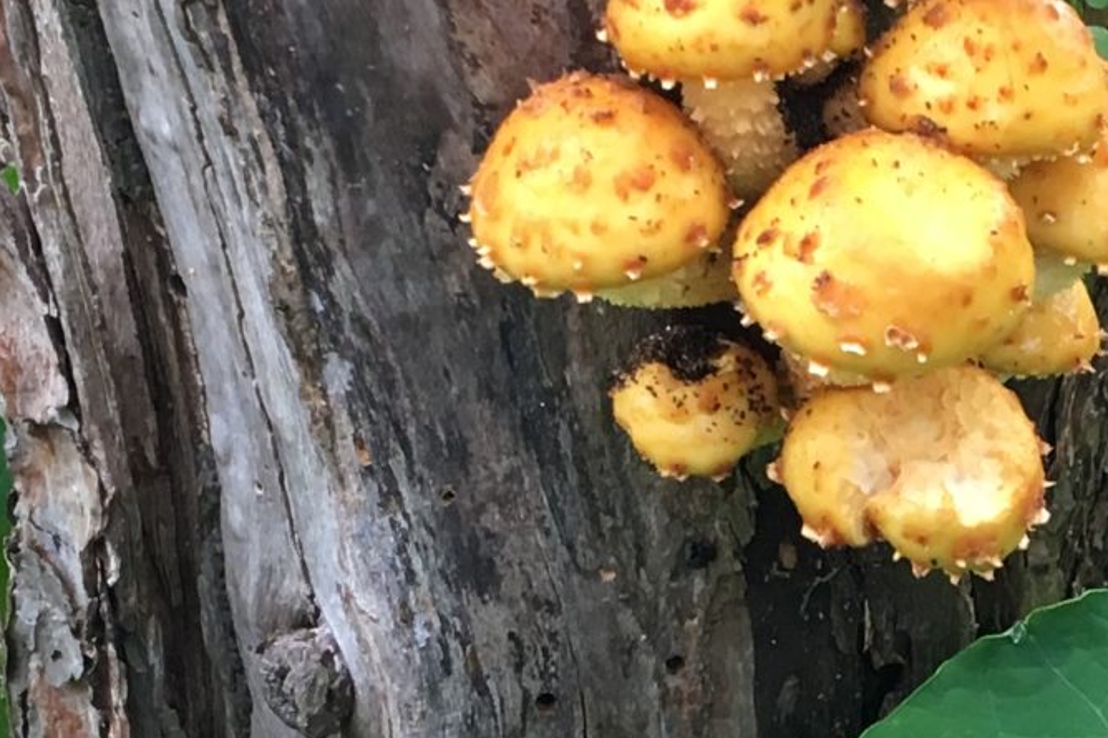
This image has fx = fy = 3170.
The small mushroom at 883,259 less wide than 2.5 centimetres?
=> nope
How long would a straight line from the small mushroom at 883,259 to the cluster of yellow mushroom at 848,213 be?
=> 0.8 centimetres
